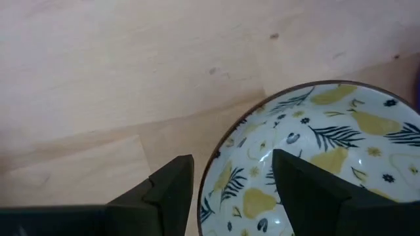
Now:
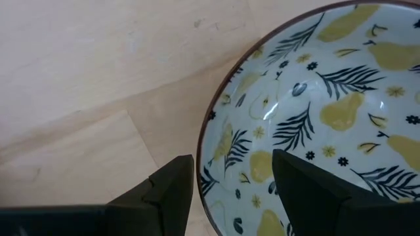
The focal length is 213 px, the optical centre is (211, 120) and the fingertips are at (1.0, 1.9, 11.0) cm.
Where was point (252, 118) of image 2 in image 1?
[249, 159]
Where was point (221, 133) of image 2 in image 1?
[222, 169]
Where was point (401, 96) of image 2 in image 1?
[378, 156]
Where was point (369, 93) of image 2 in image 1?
[352, 149]
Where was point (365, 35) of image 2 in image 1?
[347, 105]
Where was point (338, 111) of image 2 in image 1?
[326, 161]
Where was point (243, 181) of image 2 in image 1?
[235, 215]
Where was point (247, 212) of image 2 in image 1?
out of view
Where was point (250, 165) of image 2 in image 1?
[243, 201]
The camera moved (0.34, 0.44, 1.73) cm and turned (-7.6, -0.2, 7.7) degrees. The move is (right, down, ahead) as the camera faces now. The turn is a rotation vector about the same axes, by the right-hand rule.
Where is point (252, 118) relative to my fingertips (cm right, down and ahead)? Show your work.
Same point in image 1: (249, 159)
Lens distortion: small
With the camera's turn undone = (249, 159) rotated by (7.6, 0.2, -7.7) degrees = (252, 125)
Disparity in y = 125 - 118 = 7 px, too small to triangulate
Depth ≈ 12.8 cm
Right of the camera = (x - centre x) * depth / focal length = (252 - 211) * 12.8 / 213 = 2.5 cm
Down from the camera = (y - centre y) * depth / focal length = (118 - 120) * 12.8 / 213 = -0.1 cm
From the fingertips = (right, down, depth) - fingertips = (2.5, -0.1, 12.8) - (1.0, 1.9, 11.0) = (1.5, -2.0, 1.8) cm
Would the fingertips close on that exact spot? no
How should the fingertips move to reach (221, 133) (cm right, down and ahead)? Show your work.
Same point in image 1: (222, 169)
Lens distortion: small
With the camera's turn undone = (222, 169) rotated by (7.6, 0.2, -7.7) degrees = (227, 138)
Disparity in x = 227 - 221 = 6 px, too small to triangulate
Depth ≈ 10.4 cm
Right of the camera = (x - centre x) * depth / focal length = (221 - 211) * 10.4 / 213 = 0.5 cm
Down from the camera = (y - centre y) * depth / focal length = (133 - 120) * 10.4 / 213 = 0.6 cm
From the fingertips = (right, down, depth) - fingertips = (0.5, 0.6, 10.4) - (1.0, 1.9, 11.0) = (-0.5, -1.3, -0.6) cm
Would the fingertips close on that exact spot? maybe
